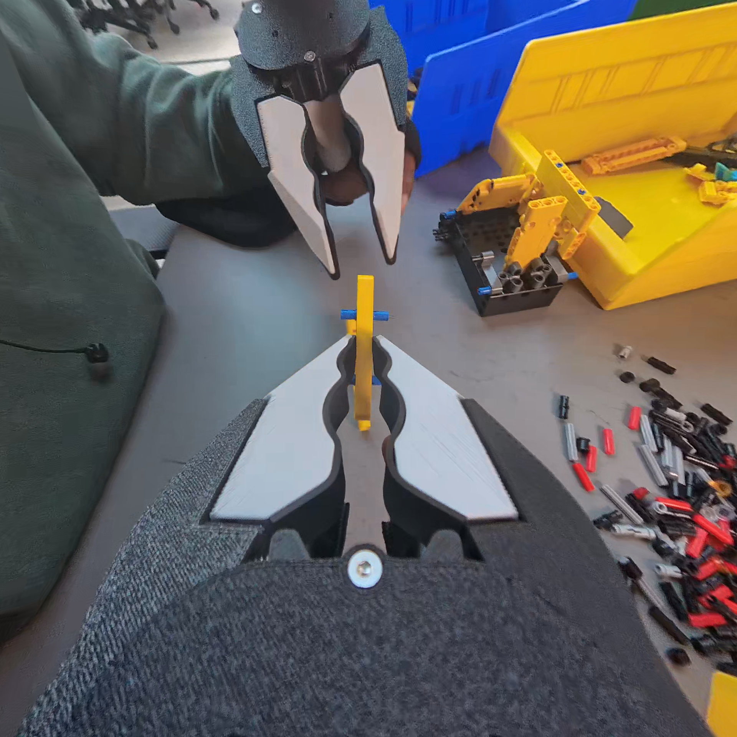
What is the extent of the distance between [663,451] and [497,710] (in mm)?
226

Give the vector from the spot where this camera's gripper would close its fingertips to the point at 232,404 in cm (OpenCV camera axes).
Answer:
(-10.0, 4.1, 7.4)

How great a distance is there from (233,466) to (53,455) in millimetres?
185

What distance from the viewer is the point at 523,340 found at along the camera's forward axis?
0.781 feet

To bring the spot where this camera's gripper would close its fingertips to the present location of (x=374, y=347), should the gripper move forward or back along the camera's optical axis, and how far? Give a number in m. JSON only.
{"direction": "back", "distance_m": 0.019}

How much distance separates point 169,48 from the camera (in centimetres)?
243.2

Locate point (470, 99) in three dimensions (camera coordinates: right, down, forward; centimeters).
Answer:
(9.8, -25.7, 29.5)

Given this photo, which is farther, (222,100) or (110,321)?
(222,100)

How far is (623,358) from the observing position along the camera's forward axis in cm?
22.5

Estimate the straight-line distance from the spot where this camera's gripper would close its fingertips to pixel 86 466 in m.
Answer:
0.20

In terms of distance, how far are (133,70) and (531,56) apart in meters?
0.35

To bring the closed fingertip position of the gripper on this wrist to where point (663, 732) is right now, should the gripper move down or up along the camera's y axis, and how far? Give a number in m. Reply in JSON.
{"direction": "down", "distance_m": 0.058}

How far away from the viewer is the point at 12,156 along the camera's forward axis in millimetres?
187

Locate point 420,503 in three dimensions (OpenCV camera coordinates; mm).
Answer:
(11, 30, 68)

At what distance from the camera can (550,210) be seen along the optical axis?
0.19 m

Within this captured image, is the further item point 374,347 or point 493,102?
point 493,102

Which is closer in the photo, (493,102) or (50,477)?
(50,477)

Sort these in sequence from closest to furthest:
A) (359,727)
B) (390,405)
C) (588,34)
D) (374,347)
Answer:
(359,727)
(390,405)
(374,347)
(588,34)

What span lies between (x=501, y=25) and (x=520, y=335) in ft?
1.60

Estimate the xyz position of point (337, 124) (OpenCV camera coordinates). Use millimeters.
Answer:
(-20, -153, 195)

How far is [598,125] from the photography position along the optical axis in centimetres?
30.9

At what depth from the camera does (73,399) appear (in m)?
0.19

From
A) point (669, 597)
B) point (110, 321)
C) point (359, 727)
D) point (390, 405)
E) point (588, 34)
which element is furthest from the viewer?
point (588, 34)

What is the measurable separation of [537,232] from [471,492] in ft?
0.65

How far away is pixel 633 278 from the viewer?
0.20 m

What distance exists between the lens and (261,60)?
16.6cm
